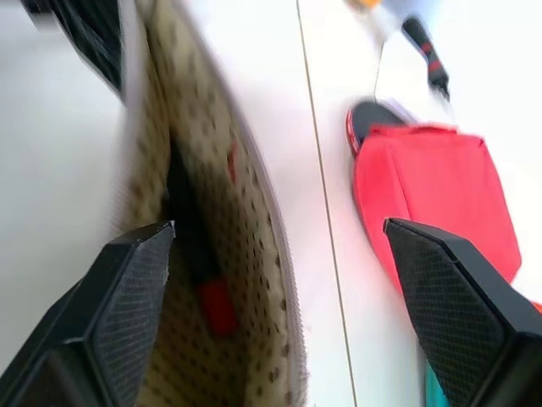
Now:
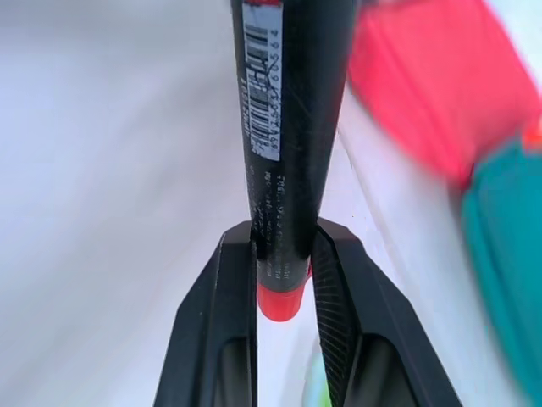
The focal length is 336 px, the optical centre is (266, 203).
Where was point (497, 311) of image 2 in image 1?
out of view
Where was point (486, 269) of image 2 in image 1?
out of view
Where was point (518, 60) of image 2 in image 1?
[503, 206]
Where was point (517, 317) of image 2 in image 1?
out of view
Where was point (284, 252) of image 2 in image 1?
on the gripper
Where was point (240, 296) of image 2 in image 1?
on the gripper
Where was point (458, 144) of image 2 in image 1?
hidden
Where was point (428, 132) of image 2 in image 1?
hidden
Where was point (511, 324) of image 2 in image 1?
out of view
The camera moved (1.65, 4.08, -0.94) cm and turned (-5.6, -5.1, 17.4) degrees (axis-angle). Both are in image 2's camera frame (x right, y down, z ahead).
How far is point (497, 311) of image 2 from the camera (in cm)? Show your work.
Same point in image 1: out of view, so can't triangulate
Depth by eye ≈ 27.3 cm
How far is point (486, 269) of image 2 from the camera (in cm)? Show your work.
Same point in image 1: out of view, so can't triangulate
Depth by eye ≈ 28.5 cm
